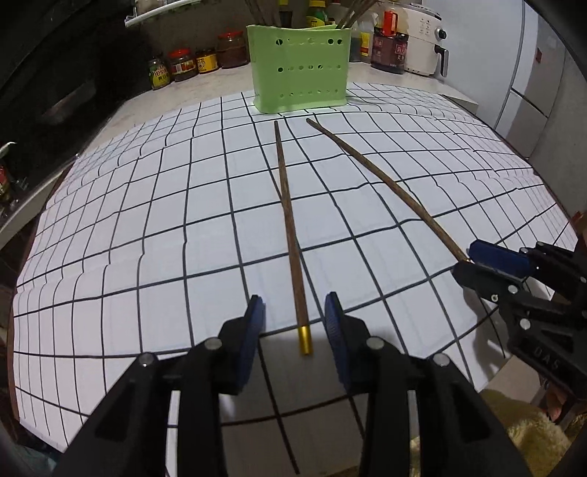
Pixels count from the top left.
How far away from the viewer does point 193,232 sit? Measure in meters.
0.160 m

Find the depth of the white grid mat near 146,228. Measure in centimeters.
16.5 cm

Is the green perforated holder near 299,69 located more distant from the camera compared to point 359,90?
no

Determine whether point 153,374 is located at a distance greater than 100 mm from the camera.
no

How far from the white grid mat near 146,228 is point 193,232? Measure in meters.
0.051 m

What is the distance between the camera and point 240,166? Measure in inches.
8.1 in

